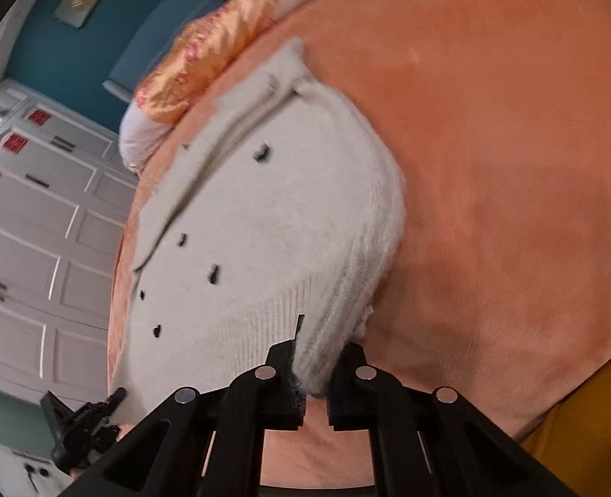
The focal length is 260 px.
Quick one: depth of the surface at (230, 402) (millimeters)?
65 mm
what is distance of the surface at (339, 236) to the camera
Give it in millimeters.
155 mm
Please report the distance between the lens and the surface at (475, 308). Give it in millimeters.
105 mm
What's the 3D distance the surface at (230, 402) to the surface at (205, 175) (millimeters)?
343 mm
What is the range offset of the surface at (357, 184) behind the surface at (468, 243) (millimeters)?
39 mm
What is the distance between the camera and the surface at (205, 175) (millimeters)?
348 mm
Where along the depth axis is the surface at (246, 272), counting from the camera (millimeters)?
205 mm
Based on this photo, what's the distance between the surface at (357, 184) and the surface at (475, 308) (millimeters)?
99 mm
